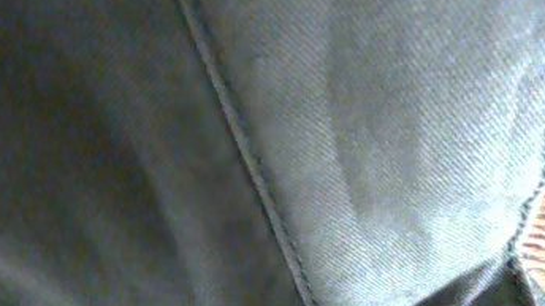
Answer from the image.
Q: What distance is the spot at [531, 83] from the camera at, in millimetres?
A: around 100 millimetres
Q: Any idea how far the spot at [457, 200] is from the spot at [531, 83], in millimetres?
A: around 26 millimetres
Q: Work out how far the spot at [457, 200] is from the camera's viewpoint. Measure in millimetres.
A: around 103 millimetres
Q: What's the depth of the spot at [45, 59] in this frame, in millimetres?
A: around 89 millimetres
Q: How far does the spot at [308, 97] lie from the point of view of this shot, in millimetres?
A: around 96 millimetres
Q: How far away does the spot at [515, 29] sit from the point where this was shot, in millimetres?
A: around 96 millimetres
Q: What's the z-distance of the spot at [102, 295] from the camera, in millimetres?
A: around 98 millimetres
